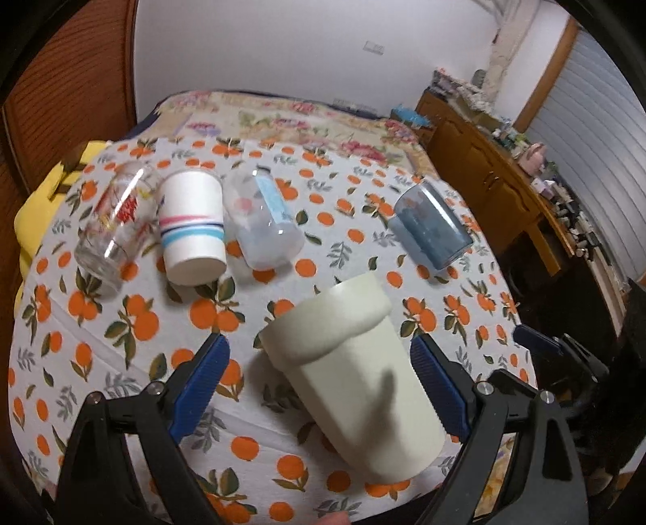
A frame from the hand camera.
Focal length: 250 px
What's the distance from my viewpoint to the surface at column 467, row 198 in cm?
140.0
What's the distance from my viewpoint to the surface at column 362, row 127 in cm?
113.1
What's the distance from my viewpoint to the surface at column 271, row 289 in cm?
21.9
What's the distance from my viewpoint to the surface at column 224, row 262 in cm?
18.3
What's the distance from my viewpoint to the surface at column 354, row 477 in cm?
14.6
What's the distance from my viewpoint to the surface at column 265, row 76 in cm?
151.5
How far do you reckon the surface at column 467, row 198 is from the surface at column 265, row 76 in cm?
178.2
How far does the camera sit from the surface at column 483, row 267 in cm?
33.6
